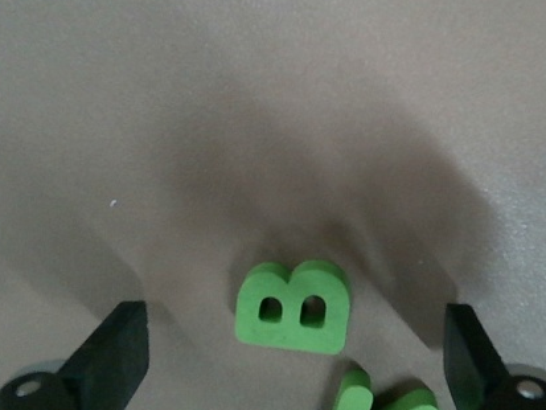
At what distance from the camera does the small green letter @ (299,308) appear? Give it in metres. Reply in plain English.
Roughly 0.142 meters from the viewpoint.

Width across the small green letter @ (299,308), please. Give it in metres. Reply in plain English.
0.031 meters wide.

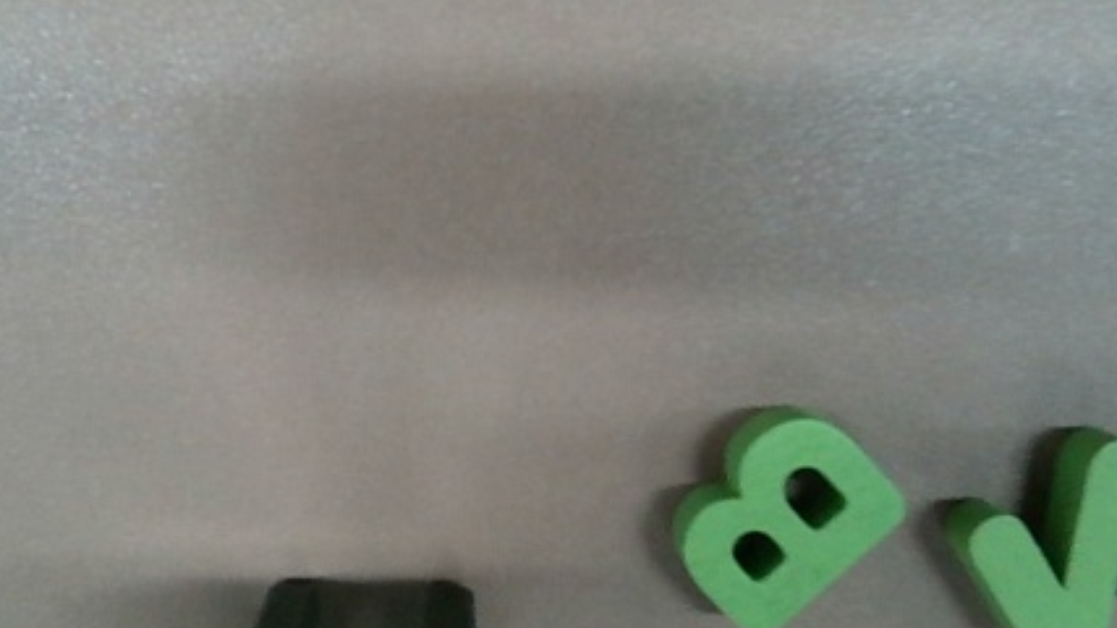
At what distance from the camera does the small green letter @ (765,537) appear? Give it in metres. Reply in plain English.
Roughly 0.155 meters from the viewpoint.

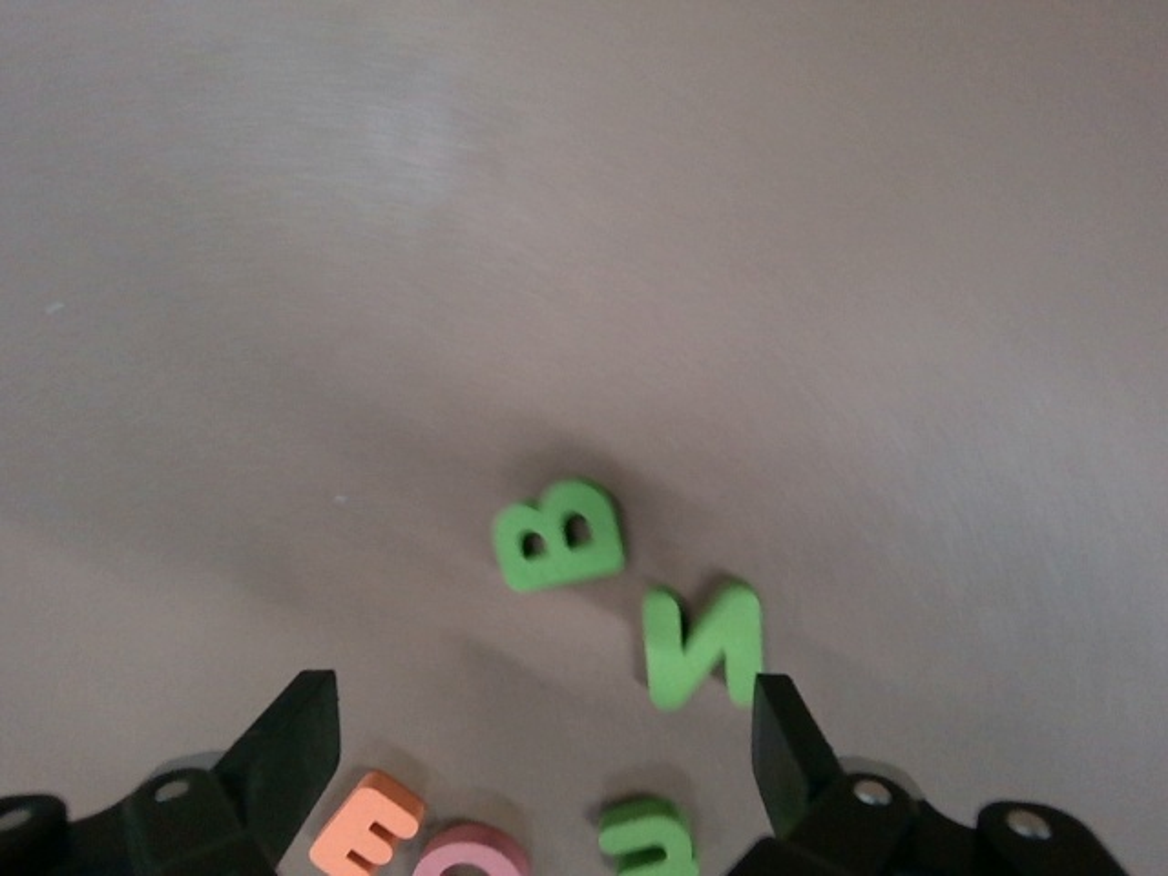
At what distance from the camera does the small green letter @ (557,539) appear? Give it in metres. Reply in plain English.
Roughly 0.179 meters from the viewpoint.

